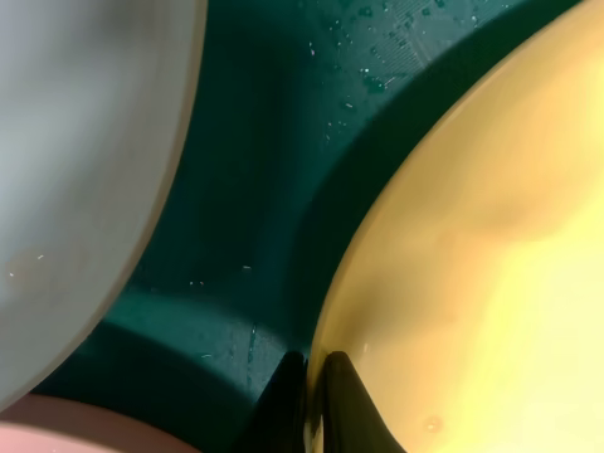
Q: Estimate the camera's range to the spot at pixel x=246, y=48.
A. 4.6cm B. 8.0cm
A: B
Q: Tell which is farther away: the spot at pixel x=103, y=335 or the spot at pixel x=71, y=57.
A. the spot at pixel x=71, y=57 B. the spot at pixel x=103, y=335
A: B
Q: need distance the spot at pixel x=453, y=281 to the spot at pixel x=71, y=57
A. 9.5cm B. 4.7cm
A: A
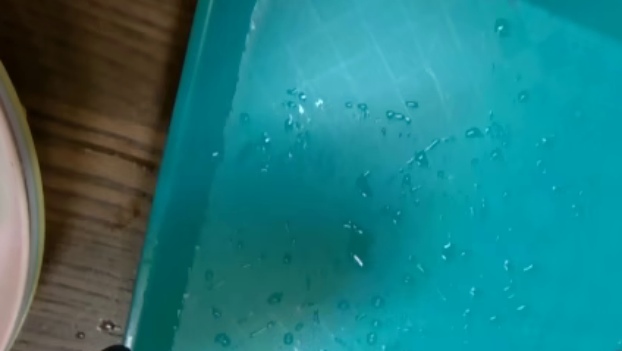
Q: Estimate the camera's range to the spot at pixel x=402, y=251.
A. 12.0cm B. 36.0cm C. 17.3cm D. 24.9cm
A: C
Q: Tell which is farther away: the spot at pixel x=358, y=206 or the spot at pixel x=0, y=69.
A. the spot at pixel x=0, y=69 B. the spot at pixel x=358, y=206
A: B
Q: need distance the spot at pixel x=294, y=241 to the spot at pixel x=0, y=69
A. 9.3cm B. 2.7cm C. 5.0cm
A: A
